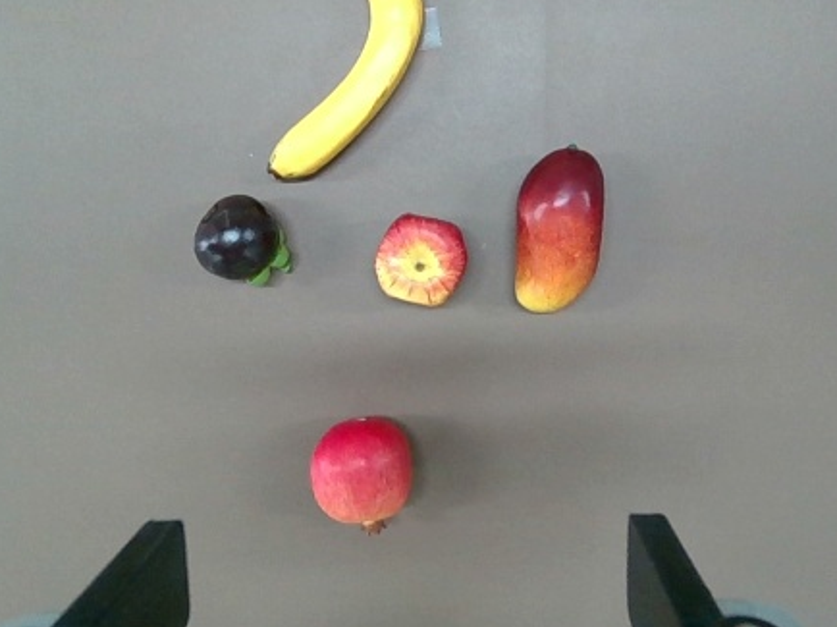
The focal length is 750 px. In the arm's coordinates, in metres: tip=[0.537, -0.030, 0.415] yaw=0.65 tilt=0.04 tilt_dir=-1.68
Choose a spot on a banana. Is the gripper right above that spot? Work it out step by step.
Banana: pixel (348, 109)
Going straight down, the gripper lands at: (459, 277)
Error right in the image ≈ -0.080 m
Error up in the image ≈ 0.123 m
Image right, in the arm's axes = (cos(yaw), sin(yaw)) = (cos(0.65), sin(0.65)) = (0.796, 0.605)
Image up, in the arm's axes = (-sin(yaw), cos(yaw)) = (-0.605, 0.796)
Move = error right × image right + error up × image up = -0.080 × (0.796, 0.605) + 0.123 × (-0.605, 0.796) = (-0.138, 0.050) m
Goal = tip + move = (0.537, -0.030) + (-0.138, 0.050) = (0.399, 0.020) m
Length of the move = √((-0.138)² + 0.050²) = 0.147 m
Lined up (within 0.02 m)? 0.147 ≥ 0.02, so no
